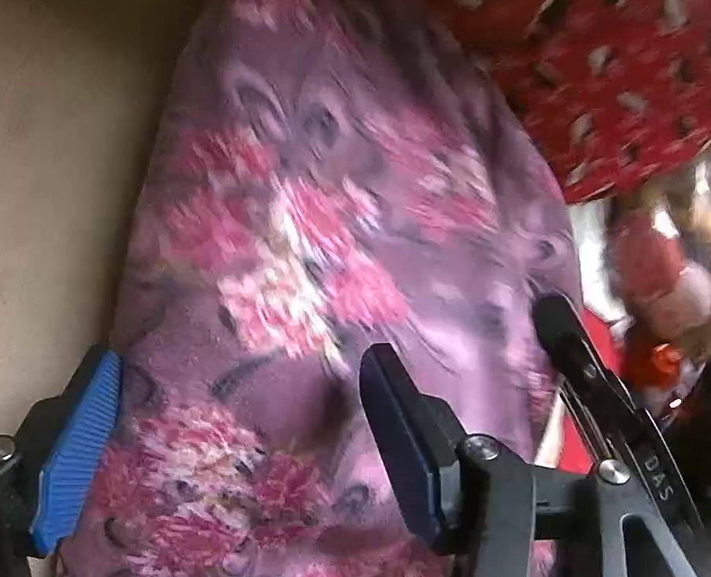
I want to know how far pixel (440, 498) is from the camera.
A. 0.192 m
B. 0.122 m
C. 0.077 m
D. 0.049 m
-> C
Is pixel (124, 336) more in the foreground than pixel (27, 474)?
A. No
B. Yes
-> A
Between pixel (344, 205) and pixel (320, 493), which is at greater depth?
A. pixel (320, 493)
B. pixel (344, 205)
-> B
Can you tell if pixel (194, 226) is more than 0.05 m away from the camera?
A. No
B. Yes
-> B
